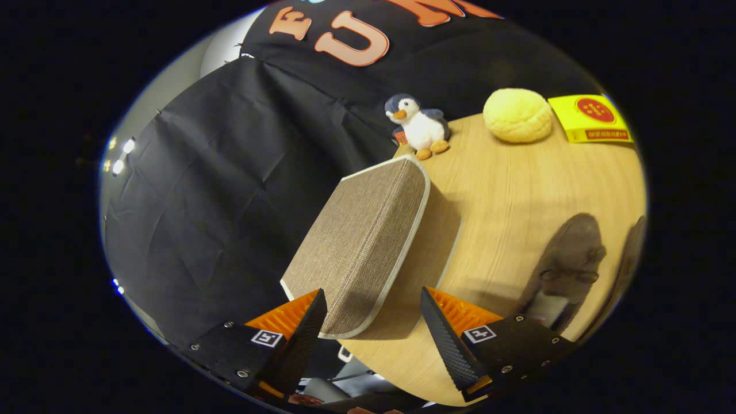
**Question:** Give me the depth of the spot at (273, 189). (in cm) Leave out the unit.
**Answer:** 74.4

**Question:** In terms of distance to the camera, which is greater: the spot at (430, 169) or the spot at (288, 320)?
**Answer:** spot at (430, 169)

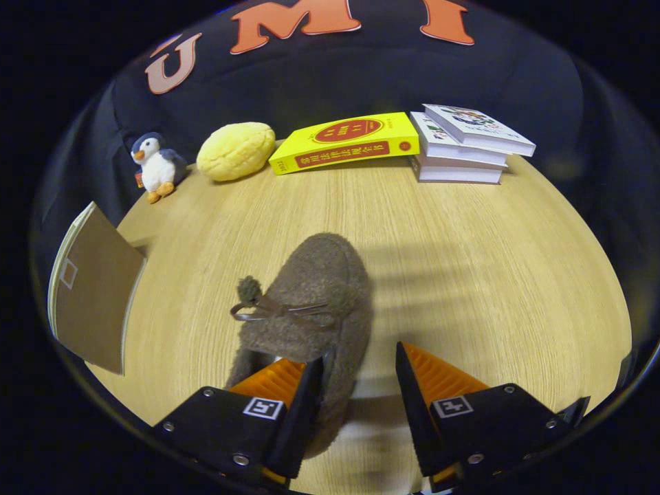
**Question:** Give me the depth of the spot at (463, 313). (in cm) Leave out the unit.
**Answer:** 17.9

**Question:** In terms of distance to the camera, which is greater: the spot at (465, 141) or the spot at (390, 97)?
**Answer:** spot at (390, 97)

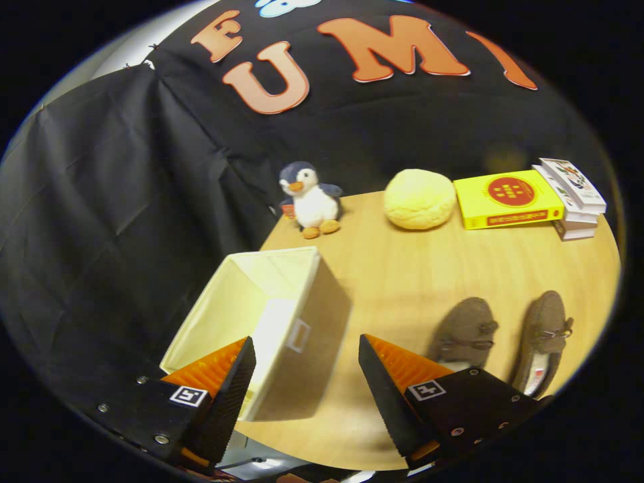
**Question:** Give me the depth of the spot at (425, 308). (in cm) Leave out the unit.
**Answer:** 33.1

**Question:** In terms of distance to the camera, which is greater: the spot at (154, 157) or the spot at (358, 102)?
**Answer:** spot at (154, 157)

